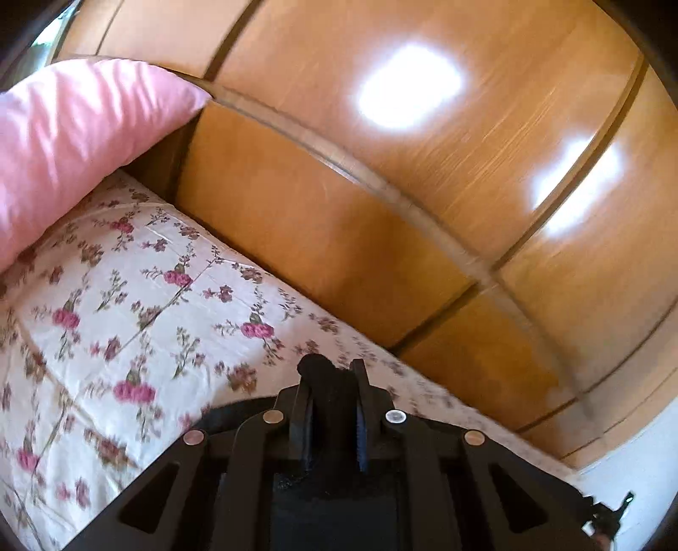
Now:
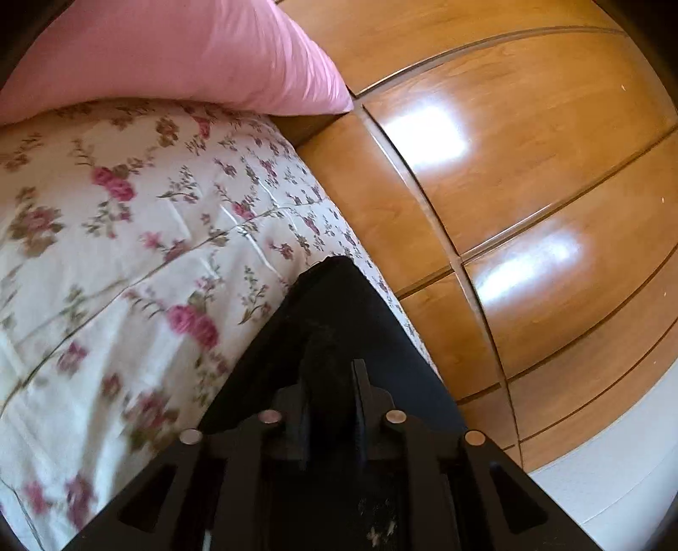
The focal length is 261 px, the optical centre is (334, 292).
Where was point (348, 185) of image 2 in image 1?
[254, 214]
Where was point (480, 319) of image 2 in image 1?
[542, 338]
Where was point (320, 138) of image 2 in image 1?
[191, 164]
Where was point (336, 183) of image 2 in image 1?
[238, 218]
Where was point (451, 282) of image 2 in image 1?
[485, 304]
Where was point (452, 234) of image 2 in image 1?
[463, 225]
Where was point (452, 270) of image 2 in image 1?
[482, 285]
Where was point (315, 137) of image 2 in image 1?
[186, 166]
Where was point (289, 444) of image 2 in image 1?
on the gripper
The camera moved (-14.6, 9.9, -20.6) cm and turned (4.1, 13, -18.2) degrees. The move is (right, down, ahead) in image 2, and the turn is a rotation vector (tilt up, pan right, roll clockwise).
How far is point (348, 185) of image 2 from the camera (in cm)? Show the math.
In image 1: (254, 214)
Lens distortion: too large to triangulate
Estimated depth ≈ 46.4 cm
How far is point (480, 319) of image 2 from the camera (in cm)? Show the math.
In image 1: (542, 338)
Lens distortion: too large to triangulate
Estimated depth ≈ 52.1 cm
